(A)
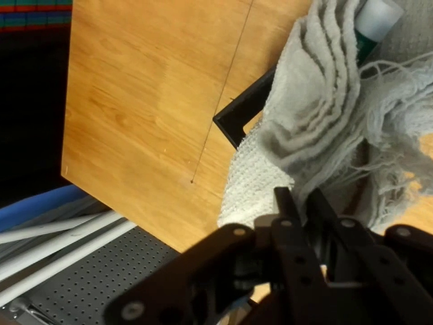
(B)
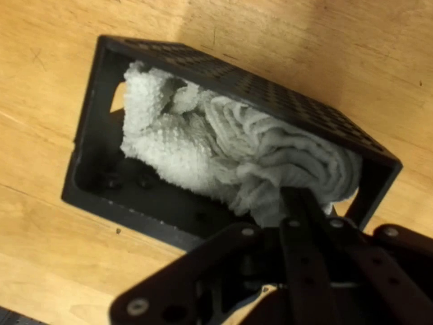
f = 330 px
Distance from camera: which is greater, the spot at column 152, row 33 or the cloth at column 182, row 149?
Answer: spot at column 152, row 33
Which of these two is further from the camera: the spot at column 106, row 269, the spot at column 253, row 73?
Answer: spot at column 106, row 269
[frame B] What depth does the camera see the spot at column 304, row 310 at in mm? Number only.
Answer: 74
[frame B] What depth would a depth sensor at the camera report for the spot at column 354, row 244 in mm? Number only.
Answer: 104
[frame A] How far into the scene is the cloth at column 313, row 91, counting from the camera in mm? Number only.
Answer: 160
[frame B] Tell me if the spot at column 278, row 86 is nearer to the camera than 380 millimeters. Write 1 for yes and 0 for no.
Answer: 1
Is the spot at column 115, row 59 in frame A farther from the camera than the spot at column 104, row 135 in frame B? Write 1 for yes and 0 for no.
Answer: 1
